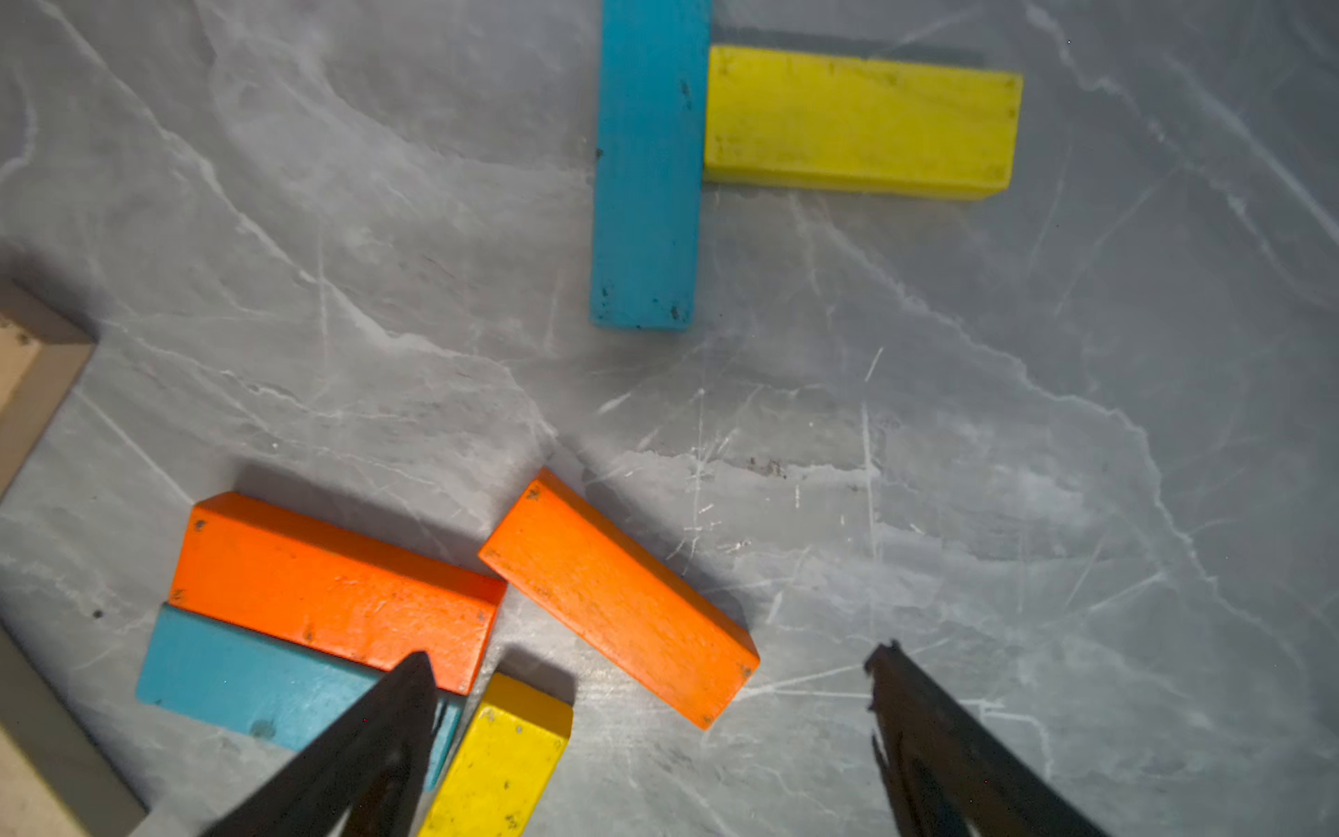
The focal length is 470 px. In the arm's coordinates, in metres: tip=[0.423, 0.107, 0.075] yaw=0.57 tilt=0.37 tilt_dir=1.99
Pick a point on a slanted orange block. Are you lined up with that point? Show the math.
Slanted orange block: at (618, 598)
Where the gripper would land: (649, 569)
Error right in the picture: about -0.009 m
Error up in the picture: about -0.008 m
Picture right, in the arm's axes = (cos(yaw), sin(yaw)) = (cos(0.57), sin(0.57)) = (0.842, 0.540)
Picture up, in the arm's axes = (-sin(yaw), cos(yaw)) = (-0.540, 0.842)
Move = error right * picture right + error up * picture up = -0.009 * (0.842, 0.540) + (-0.008) * (-0.540, 0.842) = (-0.003, -0.012) m
Target = tip + move = (0.423, 0.107) + (-0.003, -0.012) = (0.420, 0.095) m
Length of the move = sqrt((-0.003)^2 + (-0.012)^2) = 0.012 m
Lined up (within 0.02 m)? 0.012 < 0.02, so yes
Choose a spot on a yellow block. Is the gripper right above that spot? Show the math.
Yellow block: at (859, 120)
Where the gripper would land: (649, 569)
Error right in the picture: about 0.059 m
Error up in the picture: about 0.123 m
Picture right, in the arm's axes = (cos(yaw), sin(yaw)) = (cos(0.57), sin(0.57)) = (0.842, 0.540)
Picture up, in the arm's axes = (-sin(yaw), cos(yaw)) = (-0.540, 0.842)
Move = error right * picture right + error up * picture up = 0.059 * (0.842, 0.540) + 0.123 * (-0.540, 0.842) = (-0.017, 0.135) m
Target = tip + move = (0.423, 0.107) + (-0.017, 0.135) = (0.406, 0.242) m
Length of the move = sqrt((-0.017)^2 + 0.135^2) = 0.136 m
Lined up (within 0.02 m)? 0.136 >= 0.02, so no
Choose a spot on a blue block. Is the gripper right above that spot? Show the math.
Blue block: at (646, 165)
Where the gripper would land: (649, 569)
Error right in the picture: about -0.001 m
Error up in the picture: about 0.109 m
Picture right, in the arm's axes = (cos(yaw), sin(yaw)) = (cos(0.57), sin(0.57)) = (0.842, 0.540)
Picture up, in the arm's axes = (-sin(yaw), cos(yaw)) = (-0.540, 0.842)
Move = error right * picture right + error up * picture up = -0.001 * (0.842, 0.540) + 0.109 * (-0.540, 0.842) = (-0.060, 0.091) m
Target = tip + move = (0.423, 0.107) + (-0.060, 0.091) = (0.363, 0.198) m
Length of the move = sqrt((-0.060)^2 + 0.091^2) = 0.109 m
Lined up (within 0.02 m)? 0.109 >= 0.02, so no
